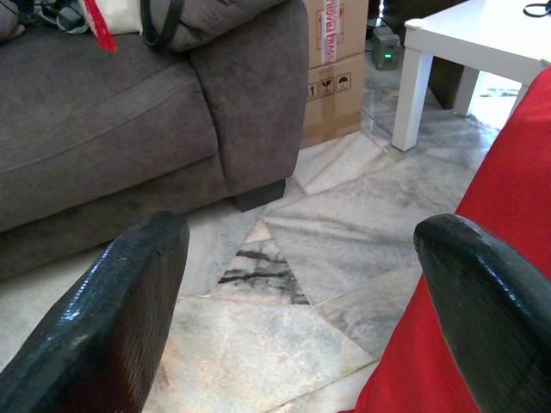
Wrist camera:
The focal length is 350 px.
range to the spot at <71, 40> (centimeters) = 63.3
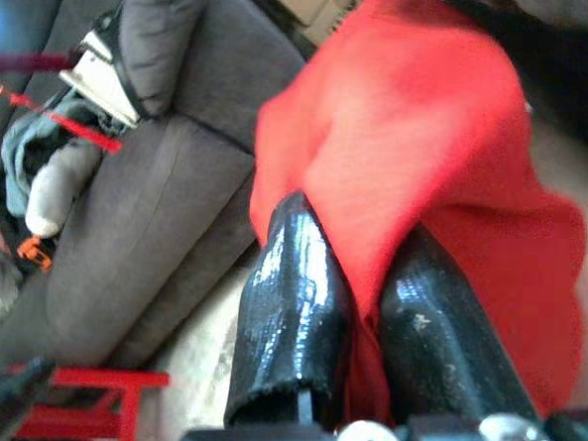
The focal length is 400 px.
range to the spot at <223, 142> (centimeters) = 81.5
